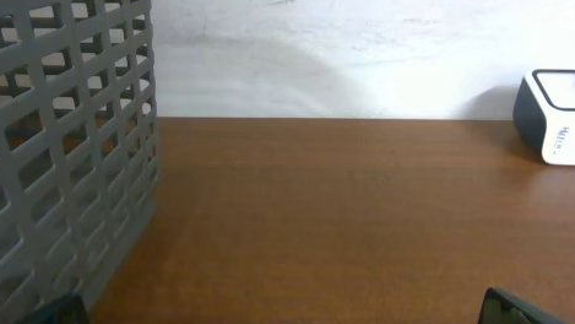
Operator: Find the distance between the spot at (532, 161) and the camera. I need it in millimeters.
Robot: 505
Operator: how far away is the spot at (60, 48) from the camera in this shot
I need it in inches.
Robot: 8.6
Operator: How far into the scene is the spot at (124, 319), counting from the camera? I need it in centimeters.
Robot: 29.7
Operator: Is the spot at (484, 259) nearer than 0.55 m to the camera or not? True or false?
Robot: true
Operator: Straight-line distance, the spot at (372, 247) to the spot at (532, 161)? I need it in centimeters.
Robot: 28.4
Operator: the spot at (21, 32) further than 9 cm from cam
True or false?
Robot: true
